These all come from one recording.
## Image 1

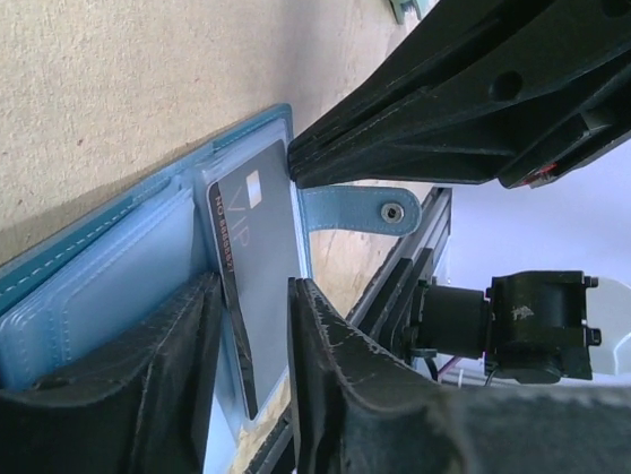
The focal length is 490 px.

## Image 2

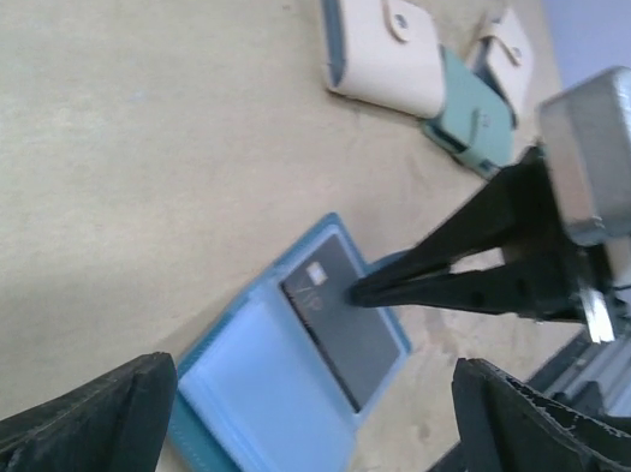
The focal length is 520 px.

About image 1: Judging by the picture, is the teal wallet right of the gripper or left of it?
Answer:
left
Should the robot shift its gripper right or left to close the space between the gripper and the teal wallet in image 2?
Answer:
right
